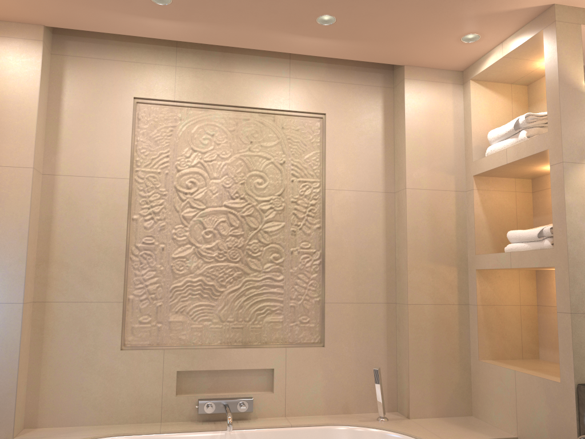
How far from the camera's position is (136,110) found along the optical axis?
2.73 metres

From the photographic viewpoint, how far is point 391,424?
8.43 ft

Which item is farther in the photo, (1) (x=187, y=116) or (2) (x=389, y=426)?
(1) (x=187, y=116)

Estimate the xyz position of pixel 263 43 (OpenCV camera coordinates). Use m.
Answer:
(-0.15, -0.93, 2.68)

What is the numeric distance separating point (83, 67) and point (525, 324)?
2.77 m

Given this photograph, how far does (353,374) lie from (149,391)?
1.08m

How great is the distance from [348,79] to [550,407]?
6.52 feet

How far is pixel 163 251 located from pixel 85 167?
0.59 metres

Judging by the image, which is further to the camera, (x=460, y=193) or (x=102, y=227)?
(x=460, y=193)

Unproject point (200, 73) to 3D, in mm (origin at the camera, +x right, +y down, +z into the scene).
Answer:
(-508, -809, 2809)

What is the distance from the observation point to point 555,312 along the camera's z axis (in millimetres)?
2698

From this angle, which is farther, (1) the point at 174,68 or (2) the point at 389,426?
(1) the point at 174,68

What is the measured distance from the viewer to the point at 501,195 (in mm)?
2871

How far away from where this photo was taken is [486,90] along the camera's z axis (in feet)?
9.61

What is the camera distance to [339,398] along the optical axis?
109 inches

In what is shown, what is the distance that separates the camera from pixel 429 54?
9.12ft

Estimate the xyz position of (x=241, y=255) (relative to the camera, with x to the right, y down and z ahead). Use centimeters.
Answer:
(-28, 20, 277)

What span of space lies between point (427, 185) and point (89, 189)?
1824 millimetres

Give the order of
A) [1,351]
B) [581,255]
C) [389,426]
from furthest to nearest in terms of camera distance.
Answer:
[389,426] → [1,351] → [581,255]

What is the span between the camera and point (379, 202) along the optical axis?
295 centimetres

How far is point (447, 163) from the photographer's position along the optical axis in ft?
9.54

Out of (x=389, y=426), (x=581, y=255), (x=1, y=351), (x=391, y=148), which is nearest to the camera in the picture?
(x=581, y=255)

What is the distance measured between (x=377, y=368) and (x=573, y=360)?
3.01 ft
